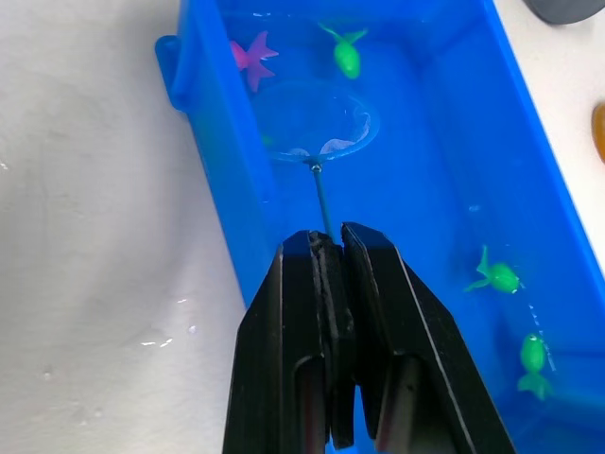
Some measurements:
<question>What's the range from the camera to point (188, 401)?</question>
<answer>Roughly 159 millimeters</answer>
<question>In this image, which is closer: point (76, 94) or point (580, 267)?</question>
<answer>Point (76, 94)</answer>
<question>please estimate depth for point (148, 349)</question>
<answer>Roughly 158 millimeters</answer>
<question>How much deeper does point (430, 191) sit in the image than point (48, 50)?</question>
<answer>Roughly 72 millimeters</answer>
<question>Depth of point (517, 138) from the viewer?</question>
<answer>Roughly 225 millimeters</answer>
<question>I'd like to know the distance between point (148, 349) and point (517, 138).</question>
<answer>Roughly 235 millimeters</answer>
